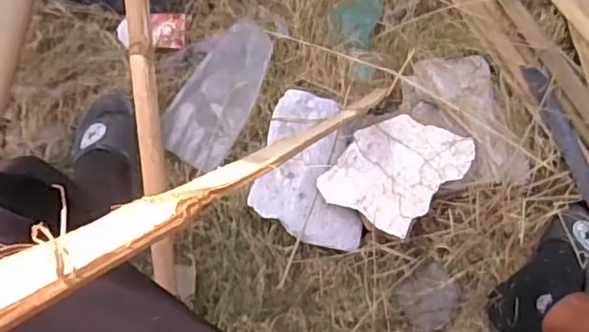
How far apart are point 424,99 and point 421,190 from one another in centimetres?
11.9

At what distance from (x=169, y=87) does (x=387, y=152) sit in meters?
0.35

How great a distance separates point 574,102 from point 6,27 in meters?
0.77

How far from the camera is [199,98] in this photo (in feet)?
2.81

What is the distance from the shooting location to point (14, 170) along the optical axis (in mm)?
596

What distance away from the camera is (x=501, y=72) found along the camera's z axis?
31.19 inches

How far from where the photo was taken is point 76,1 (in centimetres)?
93.7

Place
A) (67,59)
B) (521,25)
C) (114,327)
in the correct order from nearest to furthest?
(114,327), (521,25), (67,59)

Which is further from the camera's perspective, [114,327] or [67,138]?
[67,138]

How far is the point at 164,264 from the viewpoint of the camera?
78.0cm

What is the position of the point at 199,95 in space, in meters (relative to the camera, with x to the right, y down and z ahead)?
(-0.132, -0.102, 0.857)

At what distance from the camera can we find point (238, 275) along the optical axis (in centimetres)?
81.1

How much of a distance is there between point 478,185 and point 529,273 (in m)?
0.13

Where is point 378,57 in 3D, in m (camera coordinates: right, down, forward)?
(0.133, -0.168, 0.872)

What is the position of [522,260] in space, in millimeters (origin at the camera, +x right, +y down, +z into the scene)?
(331, 137, 774)

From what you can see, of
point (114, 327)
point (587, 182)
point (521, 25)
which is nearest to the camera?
point (114, 327)

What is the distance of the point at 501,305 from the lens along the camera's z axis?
0.70 m

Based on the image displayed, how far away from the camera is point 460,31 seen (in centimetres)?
80.0

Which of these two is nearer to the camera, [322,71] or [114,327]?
[114,327]

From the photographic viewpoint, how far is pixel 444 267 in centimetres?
73.7

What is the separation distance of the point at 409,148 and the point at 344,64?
0.803 ft

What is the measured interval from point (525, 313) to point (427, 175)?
211 millimetres

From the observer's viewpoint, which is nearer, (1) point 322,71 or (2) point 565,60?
(2) point 565,60
